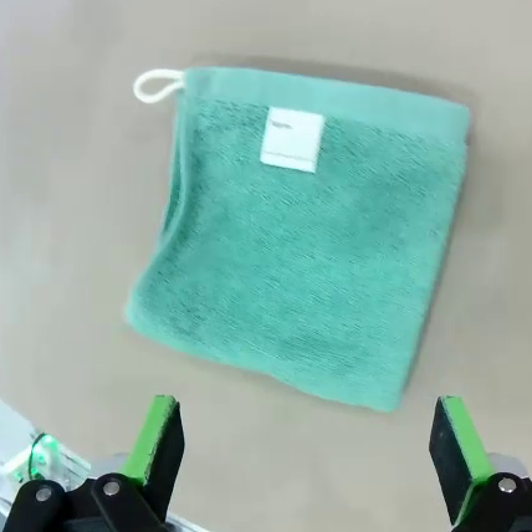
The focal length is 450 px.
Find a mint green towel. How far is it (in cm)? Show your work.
Position in the image: (293, 276)
Edges: (264, 372), (333, 81)
Apparent size = sqrt((333 - 264)^2 + (372 - 81)^2) = 299 px
True size ≈ 17.0 cm
Distance from the camera = focal length * true size / apparent size = 450 * 17.0 / 299 = 25.6 cm
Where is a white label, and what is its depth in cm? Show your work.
Position in the image: (291, 141)
Edges: (287, 166), (297, 110)
Apparent size = sqrt((297 - 287)^2 + (166 - 110)^2) = 57 px
True size ≈ 3.1 cm
Distance from the camera = focal length * true size / apparent size = 450 * 3.1 / 57 = 24.5 cm
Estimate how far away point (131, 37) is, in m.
0.273
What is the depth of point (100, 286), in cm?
32.6
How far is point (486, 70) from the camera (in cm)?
21.2
